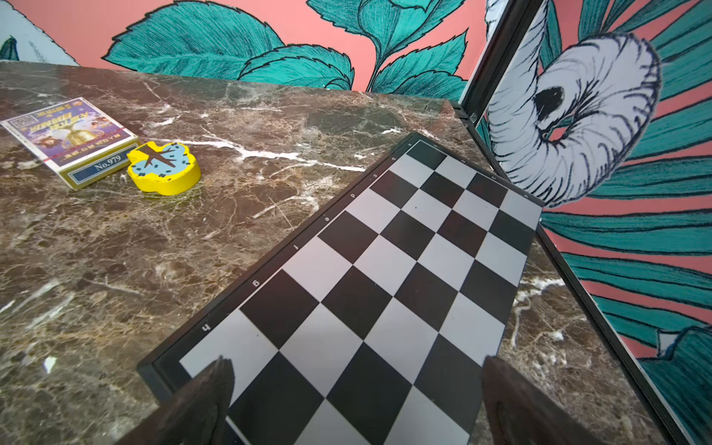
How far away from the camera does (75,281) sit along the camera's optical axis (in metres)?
0.162

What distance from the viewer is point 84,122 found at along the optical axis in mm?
219

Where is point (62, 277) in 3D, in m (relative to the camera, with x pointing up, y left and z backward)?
(-0.029, 0.188, -0.162)

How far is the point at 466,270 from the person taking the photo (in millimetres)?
177

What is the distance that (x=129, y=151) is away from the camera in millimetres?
218

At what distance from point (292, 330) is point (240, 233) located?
9.7 cm

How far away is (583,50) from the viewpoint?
0.928ft

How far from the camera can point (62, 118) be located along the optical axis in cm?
21.8

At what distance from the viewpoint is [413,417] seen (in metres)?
0.122

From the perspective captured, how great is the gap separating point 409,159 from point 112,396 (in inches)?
10.17

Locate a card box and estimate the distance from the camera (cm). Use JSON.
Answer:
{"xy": [69, 142], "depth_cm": 20.3}

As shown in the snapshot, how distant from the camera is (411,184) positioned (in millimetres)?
221

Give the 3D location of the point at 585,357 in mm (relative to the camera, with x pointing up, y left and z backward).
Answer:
(-89, -173, -185)

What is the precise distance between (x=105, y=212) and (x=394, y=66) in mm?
396

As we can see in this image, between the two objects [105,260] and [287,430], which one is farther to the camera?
[105,260]

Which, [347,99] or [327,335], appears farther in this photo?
[347,99]

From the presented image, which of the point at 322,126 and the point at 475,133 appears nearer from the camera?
the point at 322,126

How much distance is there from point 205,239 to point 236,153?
0.324ft
